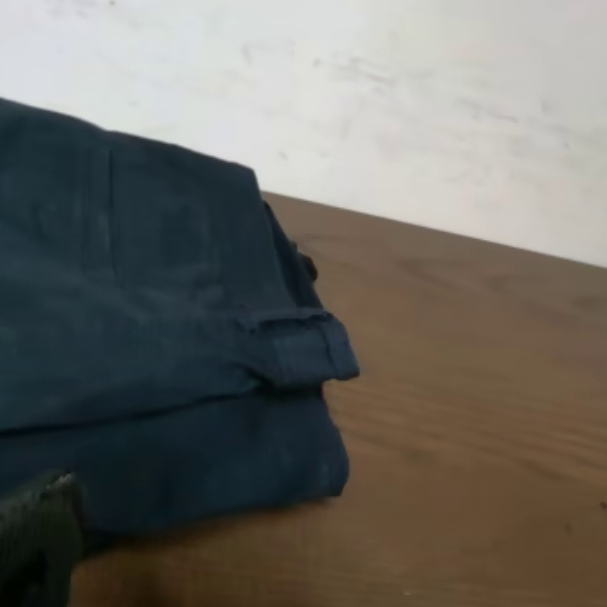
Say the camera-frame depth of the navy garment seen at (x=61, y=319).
22.9 cm
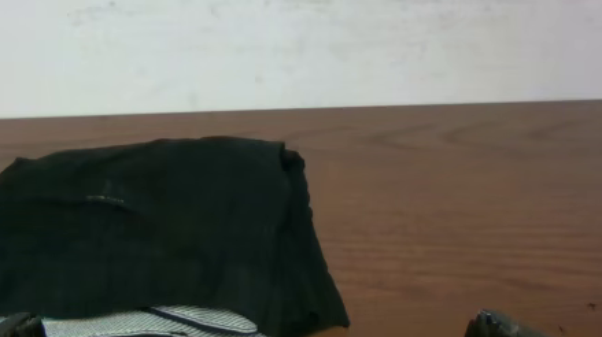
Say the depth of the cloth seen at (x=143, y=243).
29.0 cm
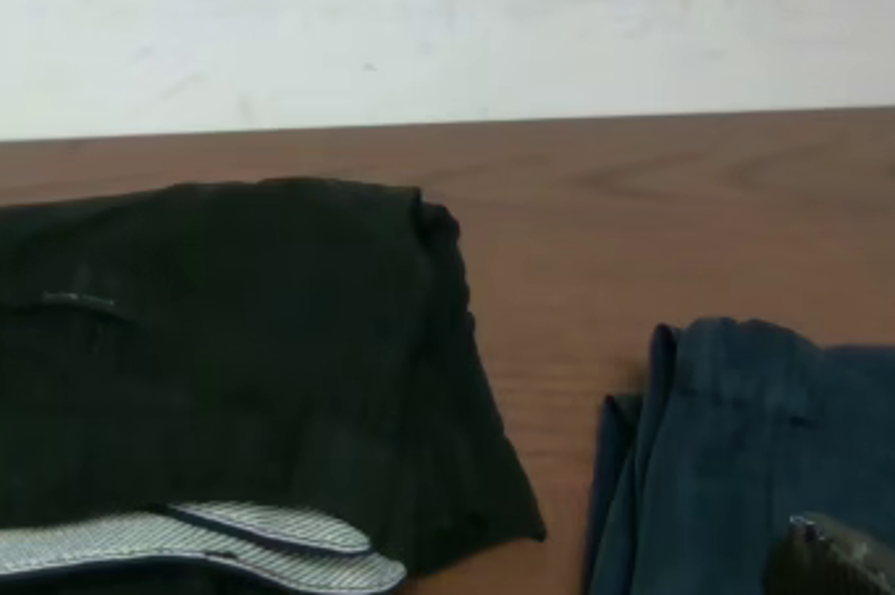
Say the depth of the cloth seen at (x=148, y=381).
29.2 cm
